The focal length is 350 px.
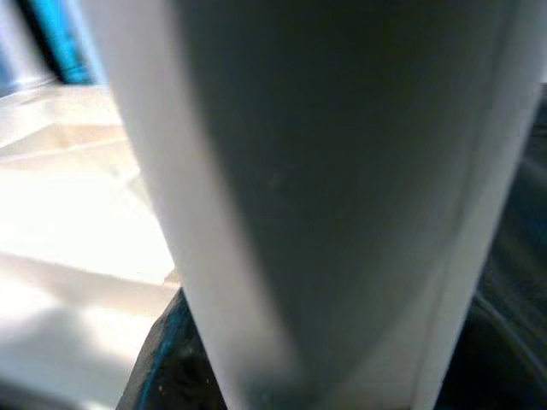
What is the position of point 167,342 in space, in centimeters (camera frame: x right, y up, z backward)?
(-1.9, -2.5, -6.1)

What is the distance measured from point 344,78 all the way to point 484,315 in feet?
0.16

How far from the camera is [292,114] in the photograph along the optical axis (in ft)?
0.14

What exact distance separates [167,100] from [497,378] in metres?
0.07

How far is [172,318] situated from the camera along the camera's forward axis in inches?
2.52

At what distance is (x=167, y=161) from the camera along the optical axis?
0.05m

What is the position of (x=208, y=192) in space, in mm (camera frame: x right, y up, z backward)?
(-10, 1, -52)

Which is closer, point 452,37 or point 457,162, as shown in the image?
point 452,37

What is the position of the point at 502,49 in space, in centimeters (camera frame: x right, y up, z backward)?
(5.1, 3.4, -7.7)

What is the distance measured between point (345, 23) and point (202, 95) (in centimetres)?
2.0

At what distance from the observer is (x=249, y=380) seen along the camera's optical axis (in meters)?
0.06

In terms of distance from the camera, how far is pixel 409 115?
0.155 feet

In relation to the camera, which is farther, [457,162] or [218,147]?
[457,162]

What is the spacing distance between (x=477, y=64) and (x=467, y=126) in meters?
0.02

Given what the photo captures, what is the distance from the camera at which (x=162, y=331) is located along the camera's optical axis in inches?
2.48

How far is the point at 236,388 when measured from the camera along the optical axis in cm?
6.2

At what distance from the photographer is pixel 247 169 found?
48 mm

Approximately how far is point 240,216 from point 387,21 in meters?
0.03

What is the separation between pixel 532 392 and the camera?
55 millimetres

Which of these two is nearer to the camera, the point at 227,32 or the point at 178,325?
the point at 227,32
